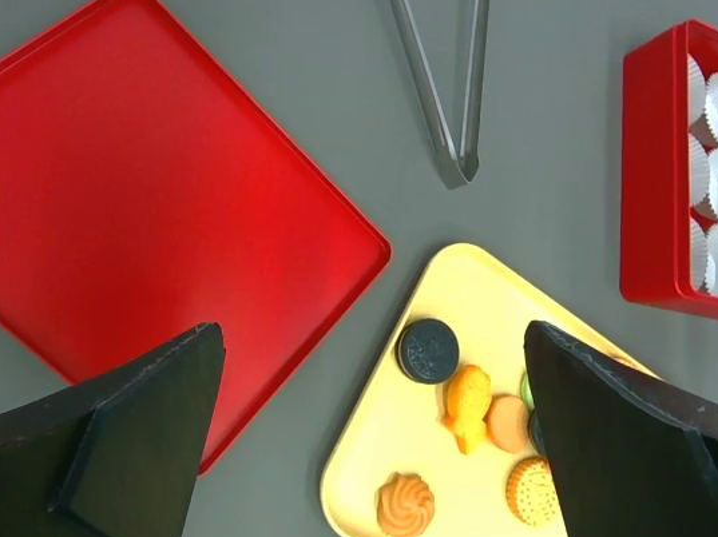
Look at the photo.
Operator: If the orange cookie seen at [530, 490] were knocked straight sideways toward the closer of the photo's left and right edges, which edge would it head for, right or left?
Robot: Right.
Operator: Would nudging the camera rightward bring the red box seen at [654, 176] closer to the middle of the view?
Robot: Yes.
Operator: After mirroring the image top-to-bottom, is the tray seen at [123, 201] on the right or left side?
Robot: Left.
